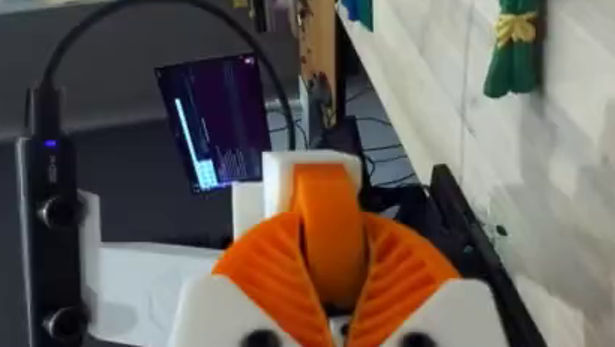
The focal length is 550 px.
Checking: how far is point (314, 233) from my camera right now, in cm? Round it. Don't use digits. eighteen centimetres
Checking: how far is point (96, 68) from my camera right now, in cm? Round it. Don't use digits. three hundred sixty-two centimetres
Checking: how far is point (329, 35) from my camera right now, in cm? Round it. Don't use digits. one hundred fifty-five centimetres
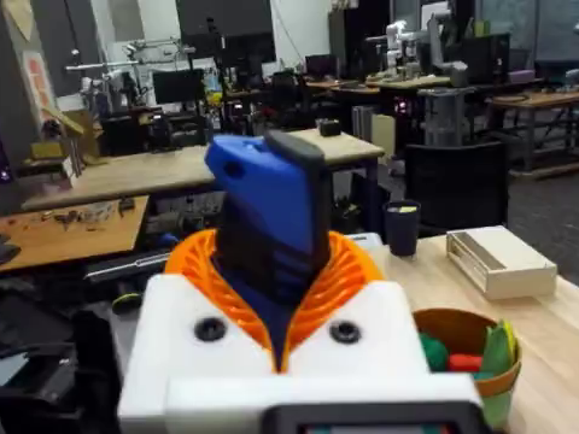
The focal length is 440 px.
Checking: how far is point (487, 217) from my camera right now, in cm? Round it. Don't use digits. one hundred ninety centimetres
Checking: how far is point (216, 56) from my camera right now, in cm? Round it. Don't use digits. four hundred eighty-four centimetres
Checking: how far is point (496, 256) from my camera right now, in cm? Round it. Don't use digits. eighty-two centimetres
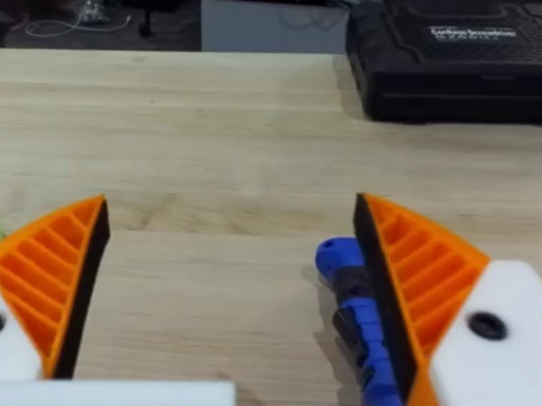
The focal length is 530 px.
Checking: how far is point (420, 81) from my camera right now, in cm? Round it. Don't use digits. fifty centimetres
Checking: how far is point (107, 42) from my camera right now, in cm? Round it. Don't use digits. two hundred sixty-four centimetres
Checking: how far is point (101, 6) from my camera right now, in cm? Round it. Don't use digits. two hundred ninety-five centimetres
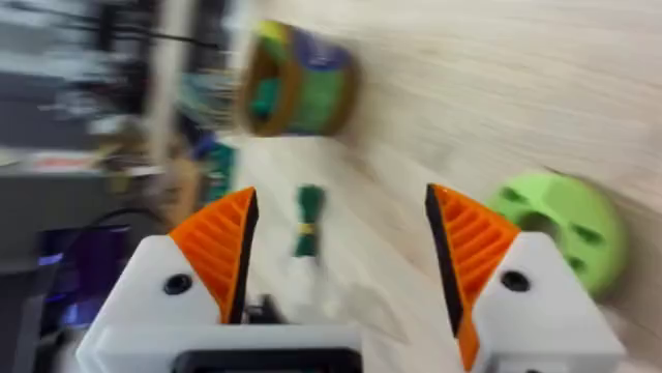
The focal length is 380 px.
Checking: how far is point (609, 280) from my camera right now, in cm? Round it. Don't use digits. twenty-three centimetres
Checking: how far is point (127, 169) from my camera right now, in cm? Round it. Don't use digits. two hundred sixty-four centimetres
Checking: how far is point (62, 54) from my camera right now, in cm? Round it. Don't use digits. three hundred forty-eight centimetres
